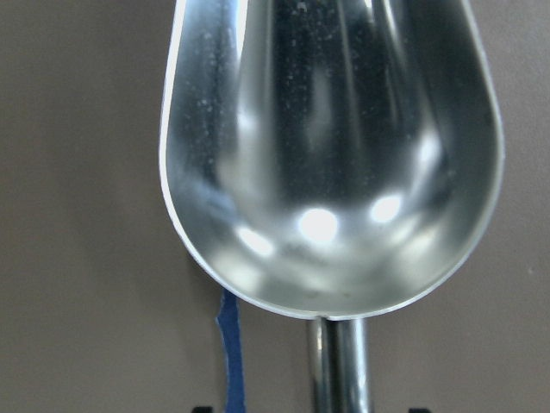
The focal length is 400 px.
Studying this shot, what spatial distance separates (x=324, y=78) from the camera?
5.87 inches

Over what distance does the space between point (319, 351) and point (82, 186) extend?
0.384 ft

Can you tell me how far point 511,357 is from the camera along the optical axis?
16.3 cm

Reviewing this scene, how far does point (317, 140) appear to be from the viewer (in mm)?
151

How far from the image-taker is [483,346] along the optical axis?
16.3 cm

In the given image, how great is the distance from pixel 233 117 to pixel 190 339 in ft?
0.305

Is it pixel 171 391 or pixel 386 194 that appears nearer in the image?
pixel 386 194

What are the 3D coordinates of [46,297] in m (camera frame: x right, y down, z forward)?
(-0.096, 0.038, 0.168)

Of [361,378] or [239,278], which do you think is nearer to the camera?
[239,278]

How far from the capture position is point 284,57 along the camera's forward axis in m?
0.149

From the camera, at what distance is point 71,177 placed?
0.531 feet

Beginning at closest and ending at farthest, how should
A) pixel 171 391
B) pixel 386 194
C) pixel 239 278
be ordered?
1. pixel 239 278
2. pixel 386 194
3. pixel 171 391

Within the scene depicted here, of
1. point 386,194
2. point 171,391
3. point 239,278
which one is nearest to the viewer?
point 239,278

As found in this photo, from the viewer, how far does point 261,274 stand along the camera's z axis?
5.35 inches

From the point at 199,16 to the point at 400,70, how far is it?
0.075m

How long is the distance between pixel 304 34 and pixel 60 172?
0.364 feet

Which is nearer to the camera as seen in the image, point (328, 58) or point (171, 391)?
point (328, 58)

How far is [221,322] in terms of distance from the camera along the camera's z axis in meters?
0.166

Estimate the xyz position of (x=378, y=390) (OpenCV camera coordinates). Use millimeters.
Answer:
(43, 77, 166)

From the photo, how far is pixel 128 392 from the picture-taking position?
0.563ft

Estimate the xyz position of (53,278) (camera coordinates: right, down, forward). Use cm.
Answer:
(-9.3, 3.0, 16.7)

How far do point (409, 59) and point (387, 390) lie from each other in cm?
13.3

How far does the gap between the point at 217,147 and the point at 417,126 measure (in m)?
0.075
